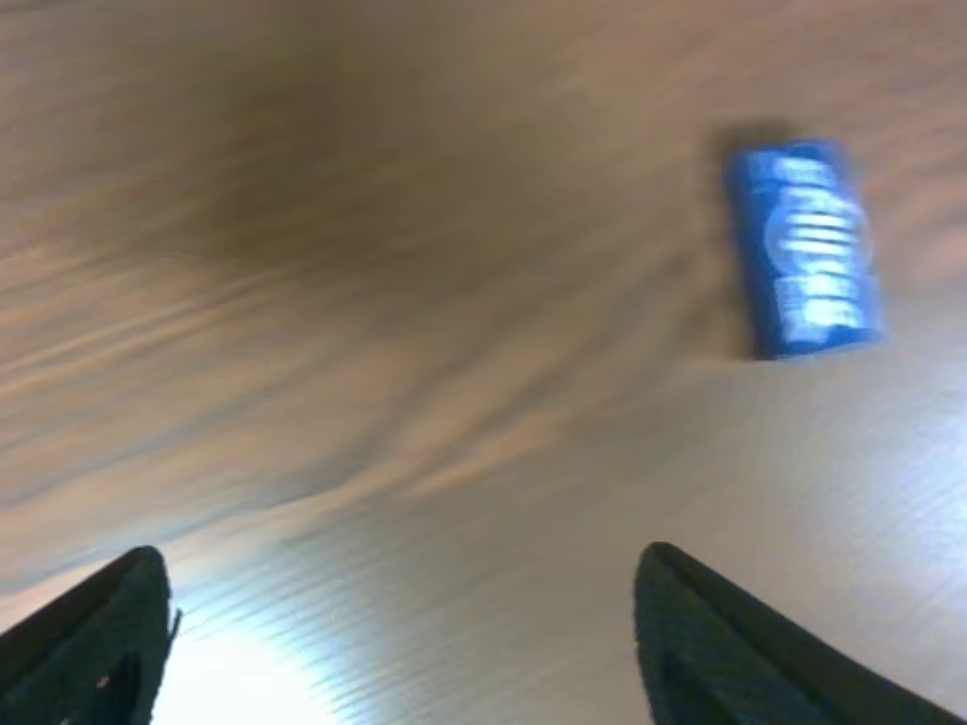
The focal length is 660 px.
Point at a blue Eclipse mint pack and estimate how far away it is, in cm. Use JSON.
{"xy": [790, 180], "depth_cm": 23.1}
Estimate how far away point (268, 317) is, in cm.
21.8
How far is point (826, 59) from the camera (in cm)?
26.3
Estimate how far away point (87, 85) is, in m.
0.211
